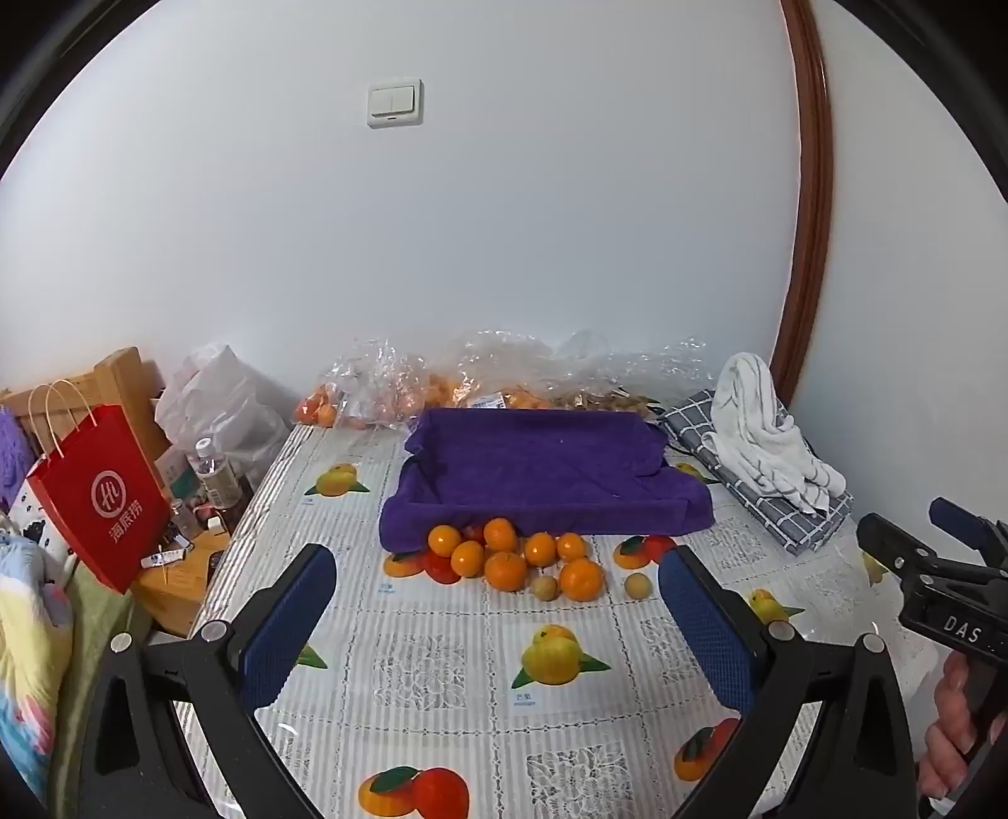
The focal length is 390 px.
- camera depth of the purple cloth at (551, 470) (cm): 50.9
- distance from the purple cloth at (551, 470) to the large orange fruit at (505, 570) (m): 0.189
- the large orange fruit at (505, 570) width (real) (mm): 40
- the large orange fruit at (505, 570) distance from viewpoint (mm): 350
